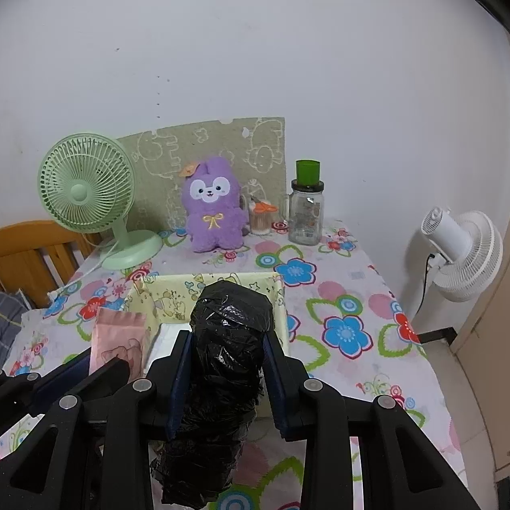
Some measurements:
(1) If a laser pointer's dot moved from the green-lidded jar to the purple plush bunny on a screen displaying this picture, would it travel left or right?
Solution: Left.
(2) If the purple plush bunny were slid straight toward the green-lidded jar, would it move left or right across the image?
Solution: Right.
